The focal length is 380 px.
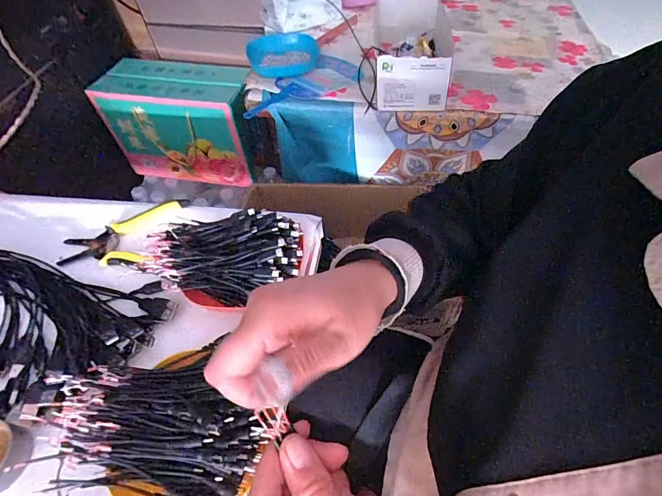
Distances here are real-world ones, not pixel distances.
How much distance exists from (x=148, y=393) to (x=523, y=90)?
74.4 cm

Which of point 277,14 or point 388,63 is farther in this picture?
point 277,14

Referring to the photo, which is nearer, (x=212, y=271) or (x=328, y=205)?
(x=212, y=271)

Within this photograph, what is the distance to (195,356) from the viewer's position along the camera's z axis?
0.388 metres

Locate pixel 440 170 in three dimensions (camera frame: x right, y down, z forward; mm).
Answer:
(230, -162, 759)

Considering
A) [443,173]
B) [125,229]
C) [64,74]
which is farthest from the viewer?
[64,74]

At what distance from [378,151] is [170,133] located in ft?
1.650

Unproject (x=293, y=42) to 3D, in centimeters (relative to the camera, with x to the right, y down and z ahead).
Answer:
(-7.0, -41.2, 76.4)

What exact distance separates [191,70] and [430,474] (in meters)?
0.945

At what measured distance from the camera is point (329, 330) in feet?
0.716

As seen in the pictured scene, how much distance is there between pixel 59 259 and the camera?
1.742ft

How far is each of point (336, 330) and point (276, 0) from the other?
791 millimetres

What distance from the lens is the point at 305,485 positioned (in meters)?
0.190

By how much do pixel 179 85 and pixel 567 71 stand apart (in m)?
0.822

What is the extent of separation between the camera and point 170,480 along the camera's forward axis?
0.326m

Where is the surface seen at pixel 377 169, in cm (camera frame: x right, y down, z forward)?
(9.9, -16.3, 77.4)

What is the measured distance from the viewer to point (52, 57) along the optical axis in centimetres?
83.5

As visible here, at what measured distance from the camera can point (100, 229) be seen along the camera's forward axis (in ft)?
1.818

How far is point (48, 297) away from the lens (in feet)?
1.595

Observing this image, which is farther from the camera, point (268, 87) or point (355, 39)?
point (355, 39)

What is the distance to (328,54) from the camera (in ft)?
2.563

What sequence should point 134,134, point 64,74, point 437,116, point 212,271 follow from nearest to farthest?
point 212,271 → point 437,116 → point 64,74 → point 134,134

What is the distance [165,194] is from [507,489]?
1013 millimetres
